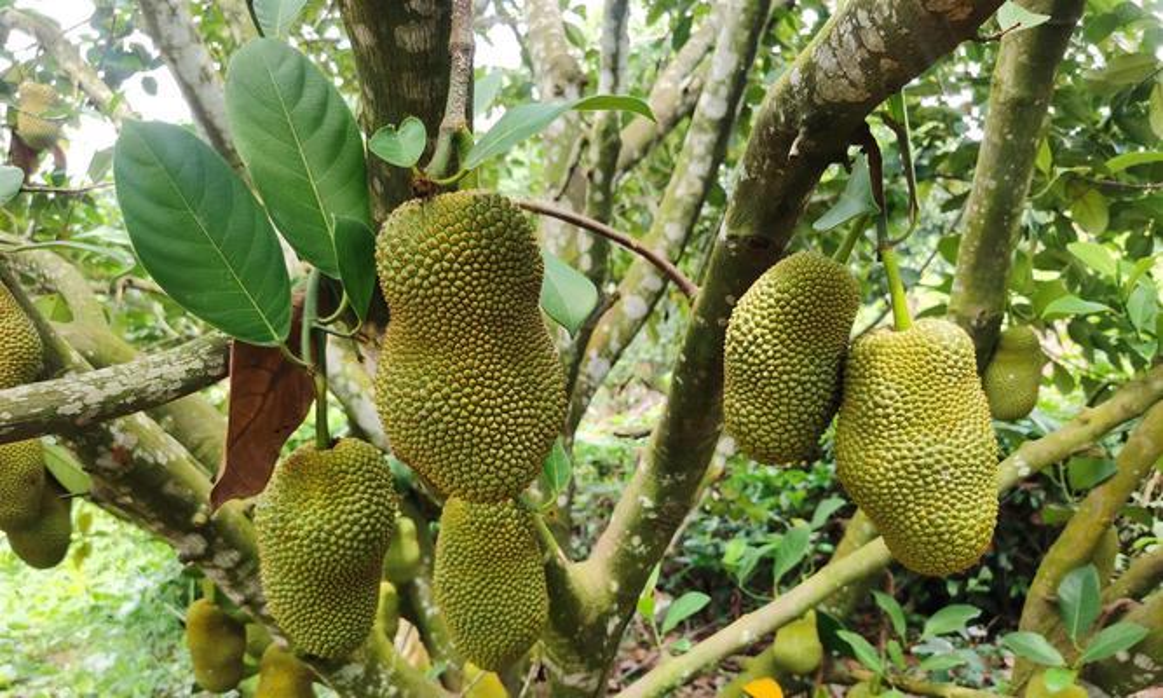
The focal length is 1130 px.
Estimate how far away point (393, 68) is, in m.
0.842
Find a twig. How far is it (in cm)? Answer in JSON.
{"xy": [616, 239], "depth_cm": 91.0}
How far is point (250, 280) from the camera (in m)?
0.757
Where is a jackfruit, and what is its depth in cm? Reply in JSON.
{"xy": [468, 346], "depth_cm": 77.8}
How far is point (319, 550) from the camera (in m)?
0.861
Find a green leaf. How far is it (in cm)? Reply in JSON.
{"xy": [297, 145], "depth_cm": 74.7}
